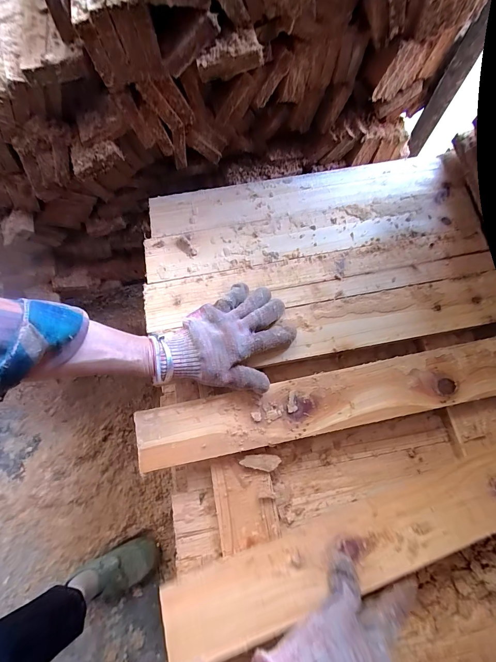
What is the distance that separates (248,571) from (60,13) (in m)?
0.654

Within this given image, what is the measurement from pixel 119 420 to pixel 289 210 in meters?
0.741

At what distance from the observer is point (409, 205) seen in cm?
47.1

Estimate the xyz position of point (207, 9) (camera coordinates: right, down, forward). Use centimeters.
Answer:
(-4.2, -33.6, 32.3)

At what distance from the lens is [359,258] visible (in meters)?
0.447

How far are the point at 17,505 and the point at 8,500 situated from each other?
3.2cm

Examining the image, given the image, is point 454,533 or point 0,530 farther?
point 0,530

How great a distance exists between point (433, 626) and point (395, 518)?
0.134m

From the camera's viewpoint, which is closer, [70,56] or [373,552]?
[373,552]

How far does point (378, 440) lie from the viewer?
412 mm

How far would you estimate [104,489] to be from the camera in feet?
2.759

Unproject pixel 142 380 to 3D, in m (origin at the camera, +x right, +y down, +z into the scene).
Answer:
(-0.333, 0.157, 0.973)

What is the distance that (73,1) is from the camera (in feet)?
1.060

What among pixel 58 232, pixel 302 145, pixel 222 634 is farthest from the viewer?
pixel 58 232

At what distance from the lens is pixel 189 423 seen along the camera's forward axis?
1.266ft

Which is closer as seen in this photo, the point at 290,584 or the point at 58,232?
the point at 290,584

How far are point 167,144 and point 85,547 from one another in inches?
37.20

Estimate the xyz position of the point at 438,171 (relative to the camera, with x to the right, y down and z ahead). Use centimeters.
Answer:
(30.3, -25.3, 49.2)

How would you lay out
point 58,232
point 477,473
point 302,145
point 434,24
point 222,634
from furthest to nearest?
point 58,232 → point 302,145 → point 434,24 → point 477,473 → point 222,634

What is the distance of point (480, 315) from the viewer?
0.415 m

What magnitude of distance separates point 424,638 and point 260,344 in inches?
15.11

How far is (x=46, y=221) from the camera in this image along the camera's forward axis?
598 mm

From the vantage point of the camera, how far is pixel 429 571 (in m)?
0.355
